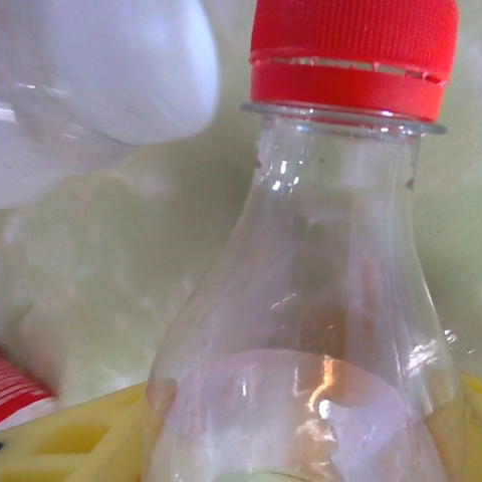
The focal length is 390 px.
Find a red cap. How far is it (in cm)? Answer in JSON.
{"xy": [350, 54], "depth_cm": 6.4}
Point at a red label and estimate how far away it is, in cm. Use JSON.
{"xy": [1, 391], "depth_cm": 15.4}
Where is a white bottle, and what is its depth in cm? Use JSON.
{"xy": [81, 80], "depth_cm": 8.0}
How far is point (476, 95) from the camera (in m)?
0.104
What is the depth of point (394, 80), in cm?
6.6
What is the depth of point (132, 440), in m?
0.065
